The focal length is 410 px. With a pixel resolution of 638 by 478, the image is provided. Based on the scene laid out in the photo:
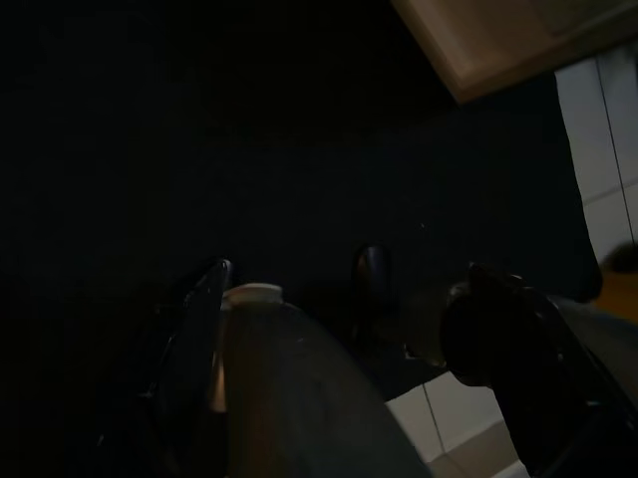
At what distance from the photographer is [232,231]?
64.0 centimetres

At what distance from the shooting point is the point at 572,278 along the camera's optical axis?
874 mm

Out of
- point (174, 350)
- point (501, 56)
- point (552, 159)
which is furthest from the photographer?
point (552, 159)

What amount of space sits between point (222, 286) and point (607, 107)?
105.4 centimetres

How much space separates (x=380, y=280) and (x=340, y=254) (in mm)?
84

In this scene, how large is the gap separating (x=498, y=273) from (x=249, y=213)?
22.53 inches

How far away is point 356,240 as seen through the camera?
69.9 centimetres

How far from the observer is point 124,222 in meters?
0.597

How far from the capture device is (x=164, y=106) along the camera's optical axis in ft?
1.981

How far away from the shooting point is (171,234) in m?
0.615

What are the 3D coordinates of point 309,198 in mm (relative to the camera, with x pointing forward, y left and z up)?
(672, 21, 65)

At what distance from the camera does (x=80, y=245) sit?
58.2 cm

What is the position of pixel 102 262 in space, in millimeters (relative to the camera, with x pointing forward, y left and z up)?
(591, 322, -36)

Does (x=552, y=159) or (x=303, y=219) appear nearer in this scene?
(x=303, y=219)

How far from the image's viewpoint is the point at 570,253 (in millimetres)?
869

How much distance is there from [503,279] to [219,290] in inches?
2.74

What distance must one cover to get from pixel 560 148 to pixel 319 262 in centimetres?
57.9

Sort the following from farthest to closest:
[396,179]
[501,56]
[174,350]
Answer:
[396,179], [501,56], [174,350]

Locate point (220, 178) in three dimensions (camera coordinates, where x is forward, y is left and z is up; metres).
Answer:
(0.631, 0.158, 0.092)

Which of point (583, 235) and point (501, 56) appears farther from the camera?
point (583, 235)

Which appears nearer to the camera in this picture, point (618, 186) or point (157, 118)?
point (157, 118)

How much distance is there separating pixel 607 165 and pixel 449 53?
20.18 inches

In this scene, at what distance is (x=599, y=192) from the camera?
884mm
